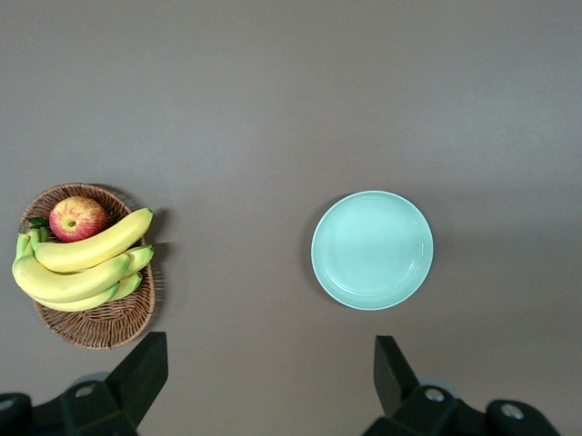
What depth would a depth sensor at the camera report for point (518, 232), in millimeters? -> 592 millimetres.
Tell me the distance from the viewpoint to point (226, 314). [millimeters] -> 614 millimetres.
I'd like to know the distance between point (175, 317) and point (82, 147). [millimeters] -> 324 millimetres.
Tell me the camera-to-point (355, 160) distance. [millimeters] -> 576 millimetres.
